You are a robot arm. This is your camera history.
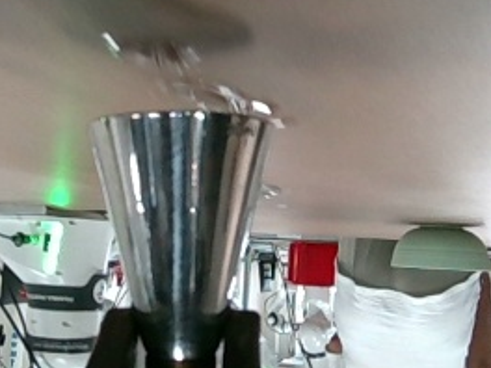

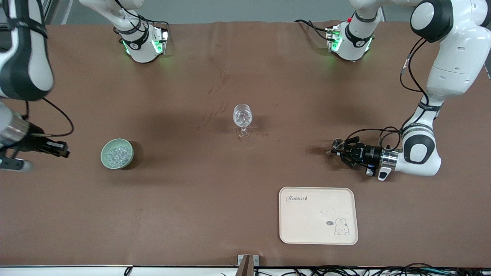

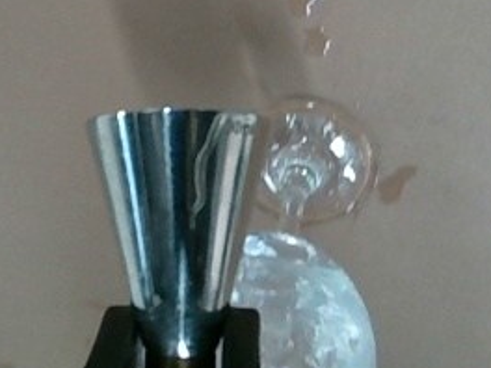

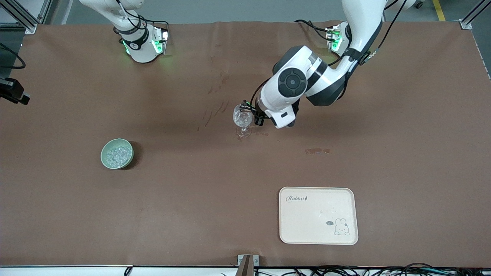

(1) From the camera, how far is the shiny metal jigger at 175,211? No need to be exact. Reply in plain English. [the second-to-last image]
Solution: The shiny metal jigger at 175,211 appears at a camera distance of 6 inches.
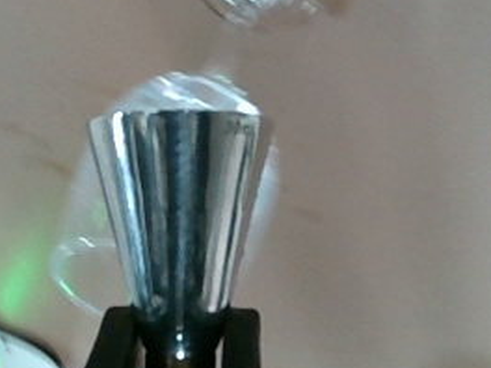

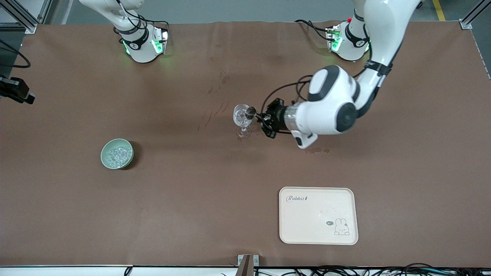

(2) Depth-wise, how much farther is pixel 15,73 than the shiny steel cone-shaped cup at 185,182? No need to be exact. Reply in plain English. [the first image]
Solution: Pixel 15,73 is farther from the camera than the shiny steel cone-shaped cup at 185,182 by 2 inches.
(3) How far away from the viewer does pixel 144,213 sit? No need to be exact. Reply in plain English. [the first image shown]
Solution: The distance from the camera to pixel 144,213 is 6 inches.
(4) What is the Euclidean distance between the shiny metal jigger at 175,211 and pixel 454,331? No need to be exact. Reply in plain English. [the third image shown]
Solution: Measured point to point, the shiny metal jigger at 175,211 and pixel 454,331 are 11 inches apart.
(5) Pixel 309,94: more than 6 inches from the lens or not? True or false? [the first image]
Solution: True
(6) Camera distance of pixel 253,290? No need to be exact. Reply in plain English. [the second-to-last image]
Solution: The depth of pixel 253,290 is 25 inches.
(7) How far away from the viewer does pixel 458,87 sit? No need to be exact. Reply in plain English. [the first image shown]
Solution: Seen from the camera, pixel 458,87 lies at a depth of 8 inches.
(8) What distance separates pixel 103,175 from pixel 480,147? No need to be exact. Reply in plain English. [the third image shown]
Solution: From pixel 103,175 to pixel 480,147 it is 9 inches.
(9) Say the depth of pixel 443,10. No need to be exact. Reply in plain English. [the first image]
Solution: The estimated depth of pixel 443,10 from the camera is 5 inches.
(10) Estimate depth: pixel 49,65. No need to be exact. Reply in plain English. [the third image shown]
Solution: From the look of it, pixel 49,65 is 14 inches from the camera.
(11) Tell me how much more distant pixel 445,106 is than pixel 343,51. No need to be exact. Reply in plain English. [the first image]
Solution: The depth of pixel 445,106 minus the depth of pixel 343,51 comes out to 2 inches.
